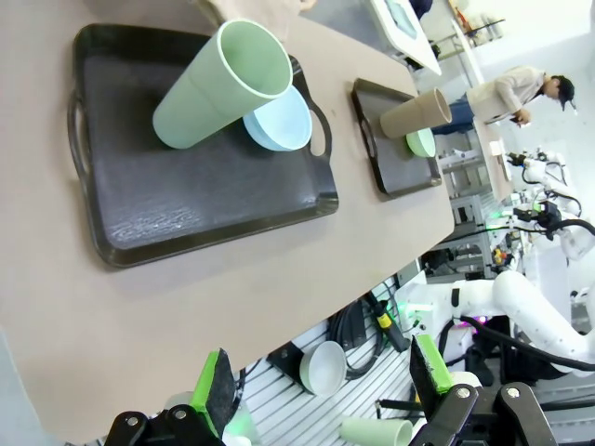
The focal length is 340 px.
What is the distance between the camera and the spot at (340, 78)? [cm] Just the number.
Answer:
68.9
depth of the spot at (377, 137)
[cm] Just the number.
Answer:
75.2
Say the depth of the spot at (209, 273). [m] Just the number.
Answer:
0.394
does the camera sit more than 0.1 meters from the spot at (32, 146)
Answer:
Yes
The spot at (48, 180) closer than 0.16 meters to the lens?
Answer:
No
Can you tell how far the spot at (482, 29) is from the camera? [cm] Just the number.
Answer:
345.9
